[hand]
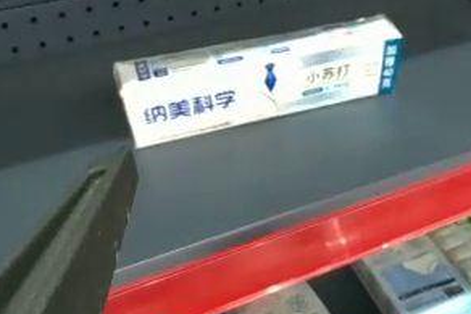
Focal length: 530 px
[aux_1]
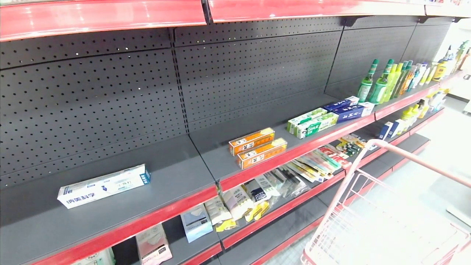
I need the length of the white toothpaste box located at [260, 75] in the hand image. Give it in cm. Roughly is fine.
approximately 22 centimeters

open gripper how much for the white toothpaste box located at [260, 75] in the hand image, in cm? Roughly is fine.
approximately 6 centimeters

